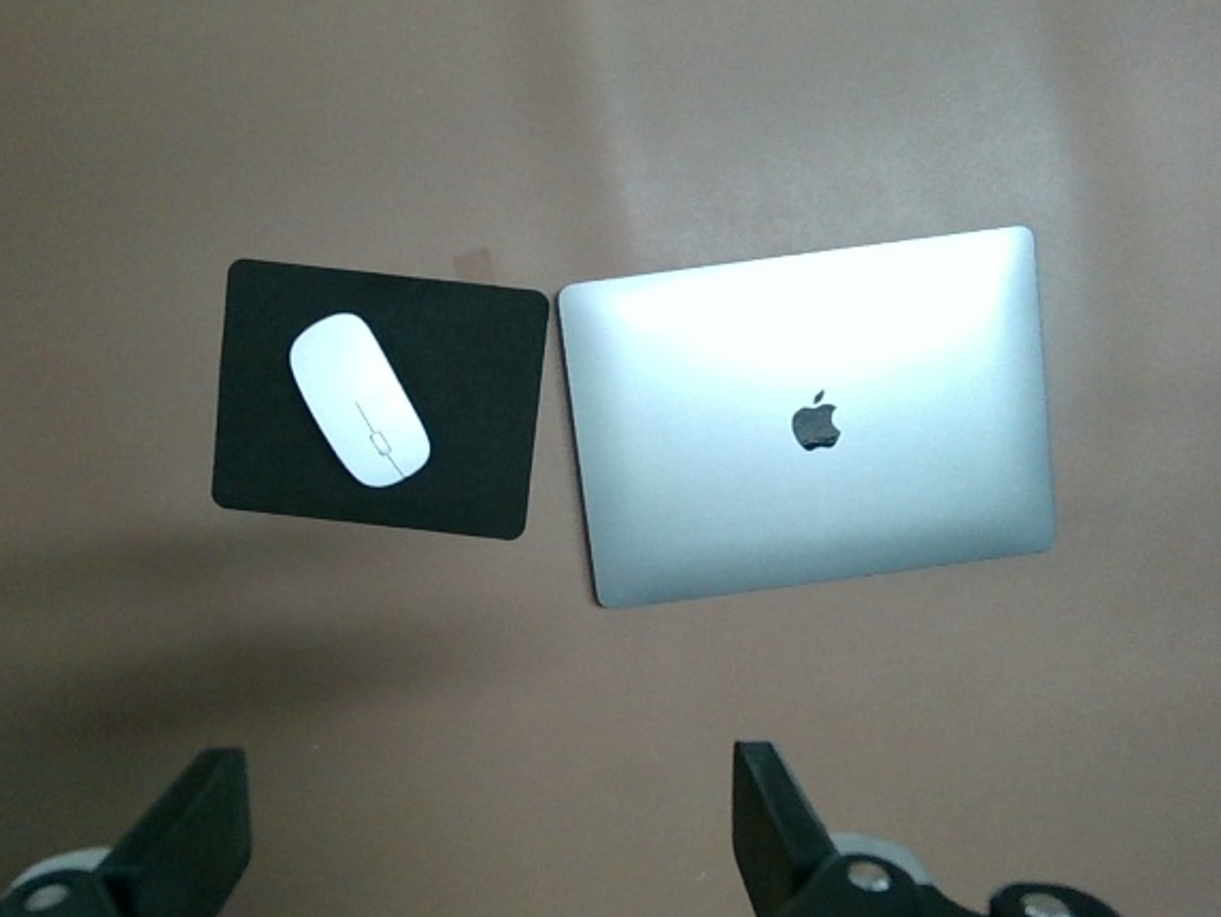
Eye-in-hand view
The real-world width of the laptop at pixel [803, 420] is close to 208mm.
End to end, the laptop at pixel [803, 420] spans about 299mm.
